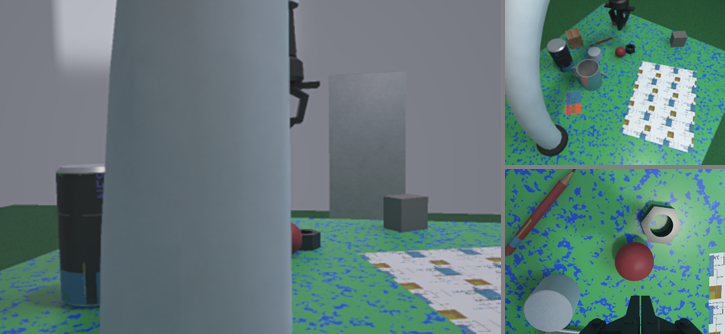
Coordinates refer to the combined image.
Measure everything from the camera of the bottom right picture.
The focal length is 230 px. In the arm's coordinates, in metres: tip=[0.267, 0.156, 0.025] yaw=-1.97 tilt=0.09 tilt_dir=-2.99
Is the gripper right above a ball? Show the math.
Ball: pixel (634, 261)
Spot straight below the gripper: (636, 261)
Offset right in the picture: about -0.001 m
Offset up in the picture: about 0.001 m
Picture right, in the arm's axes = (cos(yaw), sin(yaw)) = (cos(-1.97), sin(-1.97)) = (-0.389, -0.921)
Picture up, in the arm's axes = (-sin(yaw), cos(yaw)) = (0.921, -0.389)
Move = offset right * picture right + offset up * picture up = -0.001 * (-0.389, -0.921) + 0.001 * (0.921, -0.389) = (0.001, 0.001) m
Target = tip + move = (0.267, 0.156) + (0.001, 0.001) = (0.268, 0.157) m
Length of the move = sqrt(0.001^2 + 0.001^2) = 0.001 m
Lined up (within 0.02 m)? 0.001 < 0.02, so yes
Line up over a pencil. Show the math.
Pencil: pixel (538, 214)
Spot straight below the gripper: (636, 261)
Offset right in the picture: about -0.102 m
Offset up in the picture: about 0.044 m
Picture right, in the arm's axes = (cos(yaw), sin(yaw)) = (cos(-1.97), sin(-1.97)) = (-0.389, -0.921)
Picture up, in the arm's axes = (-sin(yaw), cos(yaw)) = (0.921, -0.389)
Move = offset right * picture right + offset up * picture up = -0.102 * (-0.389, -0.921) + 0.044 * (0.921, -0.389) = (0.080, 0.077) m
Target = tip + move = (0.267, 0.156) + (0.080, 0.077) = (0.347, 0.233) m
Length of the move = sqrt(0.080^2 + 0.077^2) = 0.111 m
Lined up already (within 0.02 m)? 0.111 >= 0.02, so no
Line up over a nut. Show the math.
Nut: pixel (664, 234)
Spot straight below the gripper: (636, 261)
Offset right in the picture: about 0.032 m
Offset up in the picture: about 0.020 m
Picture right, in the arm's axes = (cos(yaw), sin(yaw)) = (cos(-1.97), sin(-1.97)) = (-0.389, -0.921)
Picture up, in the arm's axes = (-sin(yaw), cos(yaw)) = (0.921, -0.389)
Move = offset right * picture right + offset up * picture up = 0.032 * (-0.389, -0.921) + 0.020 * (0.921, -0.389) = (0.006, -0.037) m
Target = tip + move = (0.267, 0.156) + (0.006, -0.037) = (0.273, 0.119) m
Length of the move = sqrt(0.006^2 + (-0.037)^2) = 0.037 m
Lined up already (within 0.02 m)? 0.037 >= 0.02, so no
